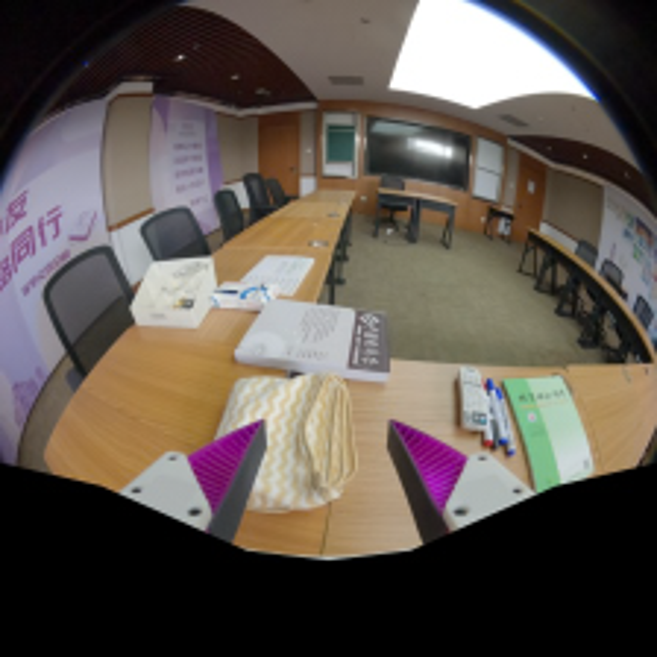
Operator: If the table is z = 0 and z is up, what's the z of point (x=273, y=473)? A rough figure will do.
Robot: roughly 59 mm
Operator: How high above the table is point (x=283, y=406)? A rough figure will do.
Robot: roughly 63 mm
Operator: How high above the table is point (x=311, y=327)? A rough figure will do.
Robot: roughly 23 mm
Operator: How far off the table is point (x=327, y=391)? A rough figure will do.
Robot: roughly 74 mm
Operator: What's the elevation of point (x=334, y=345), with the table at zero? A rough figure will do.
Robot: roughly 25 mm
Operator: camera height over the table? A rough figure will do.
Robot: roughly 338 mm
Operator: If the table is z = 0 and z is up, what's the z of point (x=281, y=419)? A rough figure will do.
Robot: roughly 60 mm
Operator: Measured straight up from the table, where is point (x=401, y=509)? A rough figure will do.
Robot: roughly 0 mm
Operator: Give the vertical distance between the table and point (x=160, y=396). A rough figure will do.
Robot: roughly 0 mm
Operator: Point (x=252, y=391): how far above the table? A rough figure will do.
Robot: roughly 65 mm
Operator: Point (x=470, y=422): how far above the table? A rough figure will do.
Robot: roughly 24 mm
